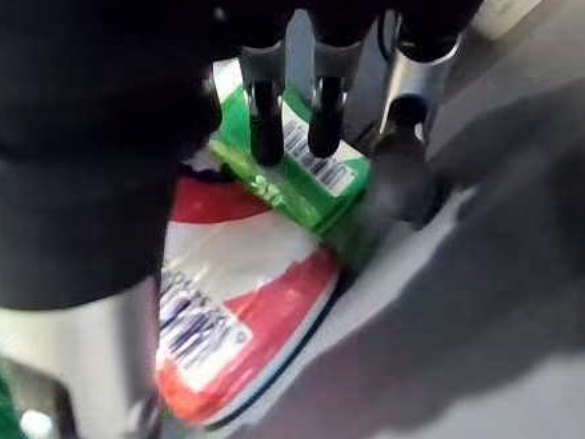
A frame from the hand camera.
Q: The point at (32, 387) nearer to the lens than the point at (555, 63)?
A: Yes
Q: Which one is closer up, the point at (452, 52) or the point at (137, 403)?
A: The point at (137, 403)
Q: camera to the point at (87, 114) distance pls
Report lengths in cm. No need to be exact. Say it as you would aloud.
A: Five centimetres
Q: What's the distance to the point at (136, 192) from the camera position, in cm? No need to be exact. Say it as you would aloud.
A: Six centimetres
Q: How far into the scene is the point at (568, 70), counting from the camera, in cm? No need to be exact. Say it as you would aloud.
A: Eleven centimetres
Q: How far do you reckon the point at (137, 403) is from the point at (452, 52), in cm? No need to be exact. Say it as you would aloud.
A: Eleven centimetres
